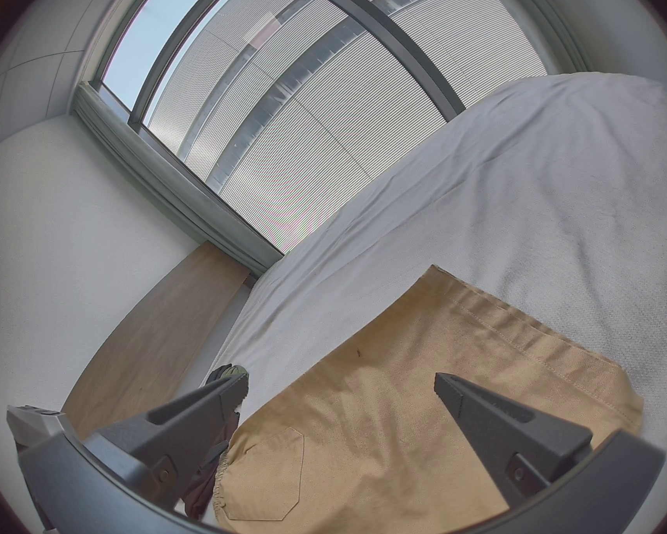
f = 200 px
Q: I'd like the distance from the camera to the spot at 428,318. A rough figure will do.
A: 201 mm from the camera.
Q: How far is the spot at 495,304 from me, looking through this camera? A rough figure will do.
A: Roughly 155 mm from the viewpoint.
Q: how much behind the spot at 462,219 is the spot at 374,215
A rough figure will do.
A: Around 302 mm, I think.
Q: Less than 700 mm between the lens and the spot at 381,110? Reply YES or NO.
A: NO
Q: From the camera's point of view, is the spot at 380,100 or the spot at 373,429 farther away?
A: I'd go with the spot at 380,100.
